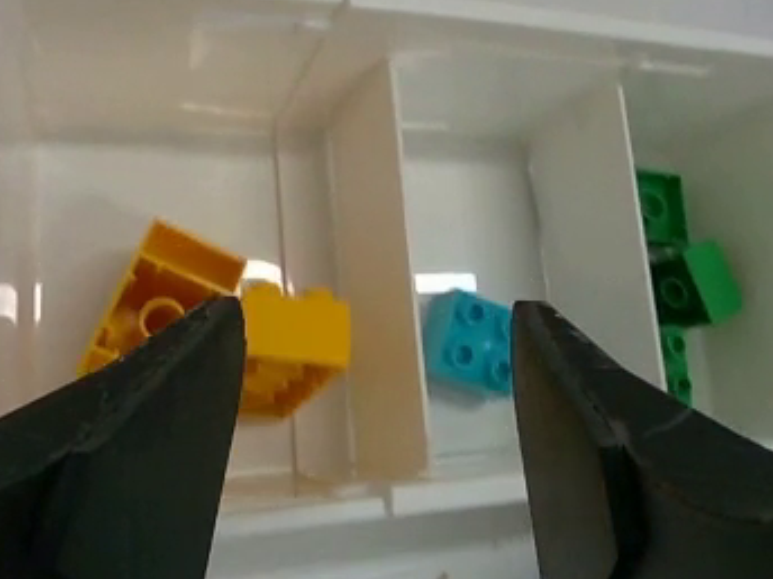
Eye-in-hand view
which way must the green lego at (x=695, y=288) travel sideways to end up centred in the photo? left
Compared to the yellow lego at (x=299, y=339), is the green lego at (x=695, y=288) more to the left or to the right in this photo? right
